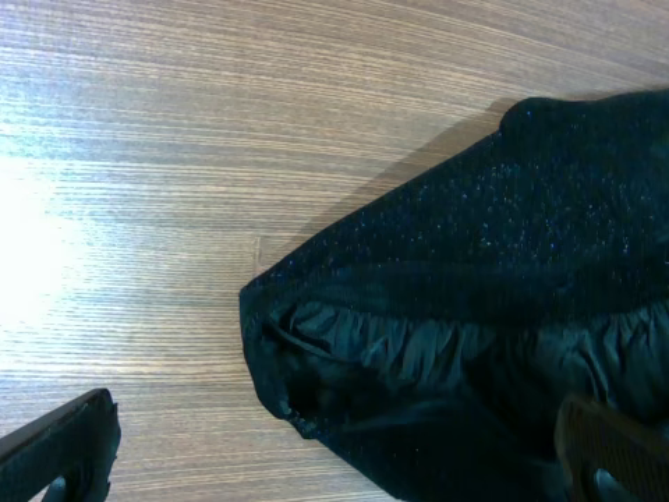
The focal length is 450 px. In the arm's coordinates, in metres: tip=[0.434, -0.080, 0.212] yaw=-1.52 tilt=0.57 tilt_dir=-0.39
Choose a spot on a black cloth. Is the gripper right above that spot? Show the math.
Black cloth: at (533, 279)
Going straight down, the gripper lands at: (261, 325)
Error right in the image ≈ 0.188 m
Error up in the image ≈ 0.027 m
Image right, in the arm's axes = (cos(yaw), sin(yaw)) = (cos(-1.52), sin(-1.52)) = (0.051, -0.999)
Image up, in the arm's axes = (-sin(yaw), cos(yaw)) = (0.999, 0.051)
Move = error right · image right + error up · image up = 0.188 · (0.051, -0.999) + 0.027 · (0.999, 0.051) = (0.037, -0.186) m
Goal = tip + move = (0.434, -0.080) + (0.037, -0.186) = (0.471, -0.266) m
Distance to move = √(0.037² + (-0.186)²) = 0.190 m
Lined up (within 0.02 m)? 0.190 ≥ 0.02, so no
